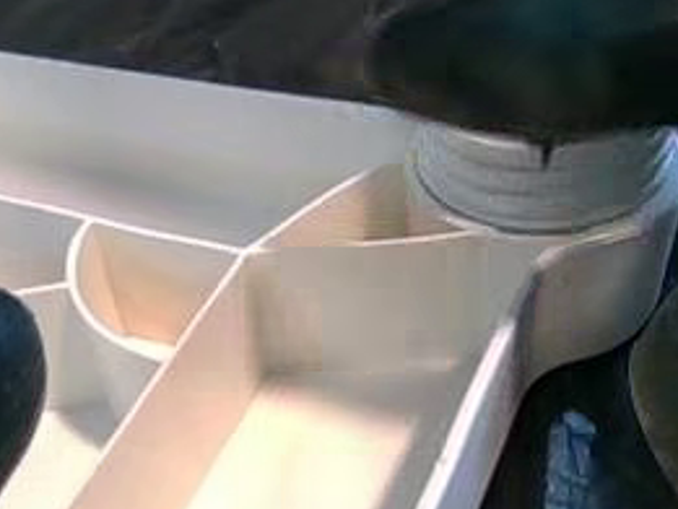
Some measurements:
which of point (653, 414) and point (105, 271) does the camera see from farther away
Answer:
Point (105, 271)
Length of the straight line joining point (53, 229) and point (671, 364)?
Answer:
About 141 millimetres
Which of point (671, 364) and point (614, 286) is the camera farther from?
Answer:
Point (614, 286)
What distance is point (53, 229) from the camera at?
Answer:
About 208 millimetres
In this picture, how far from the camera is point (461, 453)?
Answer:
About 156 millimetres
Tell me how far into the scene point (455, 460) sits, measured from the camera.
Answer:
About 153 millimetres
